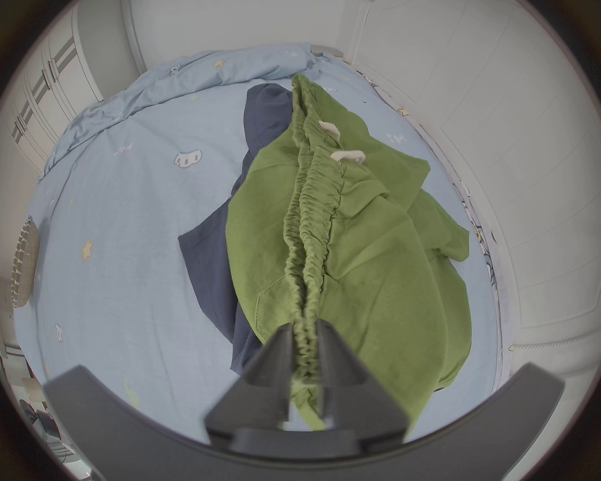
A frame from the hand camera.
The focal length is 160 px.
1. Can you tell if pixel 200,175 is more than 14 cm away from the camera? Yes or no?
yes
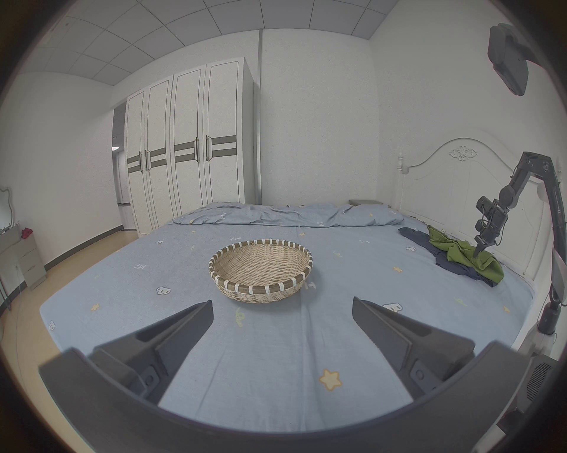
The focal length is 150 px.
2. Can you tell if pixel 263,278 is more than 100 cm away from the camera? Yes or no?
no
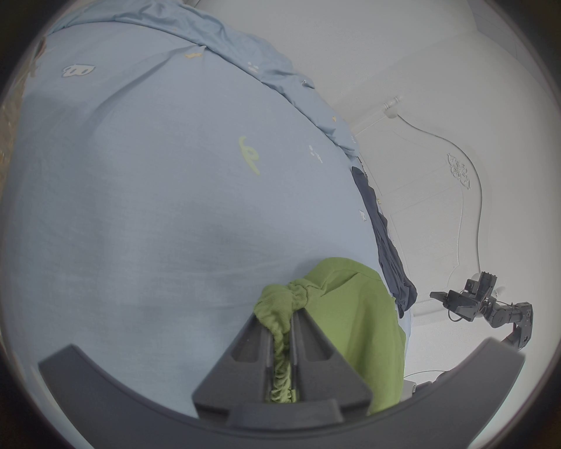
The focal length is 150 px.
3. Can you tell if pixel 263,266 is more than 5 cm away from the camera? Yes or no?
yes
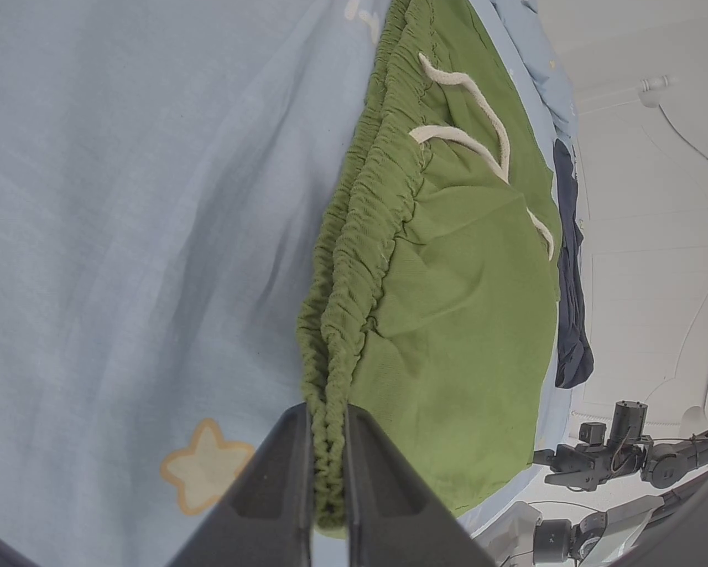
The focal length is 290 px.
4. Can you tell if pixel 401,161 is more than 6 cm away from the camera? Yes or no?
yes
